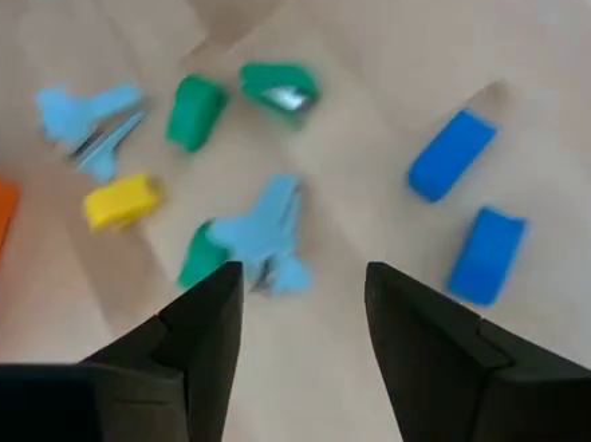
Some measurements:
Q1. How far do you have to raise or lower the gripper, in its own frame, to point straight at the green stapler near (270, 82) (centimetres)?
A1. Up: 4.0cm.

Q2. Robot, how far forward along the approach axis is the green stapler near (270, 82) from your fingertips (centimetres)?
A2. About 12.1cm.

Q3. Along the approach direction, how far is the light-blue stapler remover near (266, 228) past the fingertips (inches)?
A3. About 2.7in.

